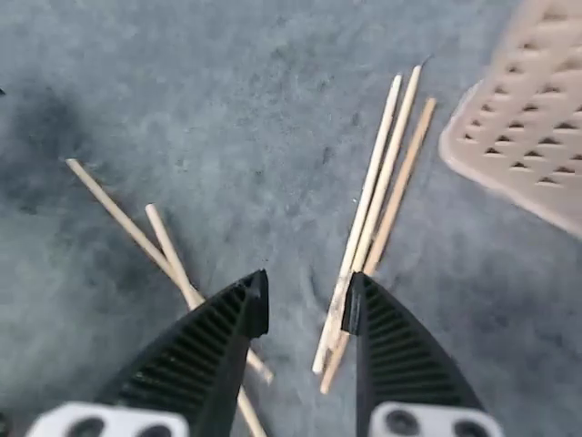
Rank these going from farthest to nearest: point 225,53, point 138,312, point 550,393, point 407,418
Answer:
1. point 225,53
2. point 138,312
3. point 550,393
4. point 407,418

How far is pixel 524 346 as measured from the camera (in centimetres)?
22.5

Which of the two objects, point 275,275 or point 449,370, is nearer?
point 449,370

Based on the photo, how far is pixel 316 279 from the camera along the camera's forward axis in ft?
0.813

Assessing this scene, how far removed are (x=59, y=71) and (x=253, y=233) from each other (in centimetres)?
20.2

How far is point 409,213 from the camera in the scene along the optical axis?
0.254 meters

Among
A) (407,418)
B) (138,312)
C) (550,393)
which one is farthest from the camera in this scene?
(138,312)

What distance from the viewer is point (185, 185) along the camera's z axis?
276 mm

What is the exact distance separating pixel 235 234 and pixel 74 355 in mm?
120

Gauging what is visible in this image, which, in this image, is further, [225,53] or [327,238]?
[225,53]

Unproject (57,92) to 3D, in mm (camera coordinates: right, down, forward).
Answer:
(-180, -94, 307)

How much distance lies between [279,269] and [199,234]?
5.8 centimetres

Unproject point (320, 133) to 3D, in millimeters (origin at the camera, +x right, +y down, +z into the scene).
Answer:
(14, -58, 277)

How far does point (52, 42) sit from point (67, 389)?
0.259 metres

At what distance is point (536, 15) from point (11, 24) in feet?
1.258

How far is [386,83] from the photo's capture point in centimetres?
28.4

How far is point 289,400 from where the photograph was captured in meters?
0.230

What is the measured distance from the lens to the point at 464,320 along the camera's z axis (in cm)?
23.2

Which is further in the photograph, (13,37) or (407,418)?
(13,37)

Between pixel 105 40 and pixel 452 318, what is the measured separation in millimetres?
318

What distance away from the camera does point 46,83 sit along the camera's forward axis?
31.1 cm

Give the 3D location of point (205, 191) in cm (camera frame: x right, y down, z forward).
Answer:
(-6.3, -1.8, 27.3)

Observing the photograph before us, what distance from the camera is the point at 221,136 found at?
0.285 meters
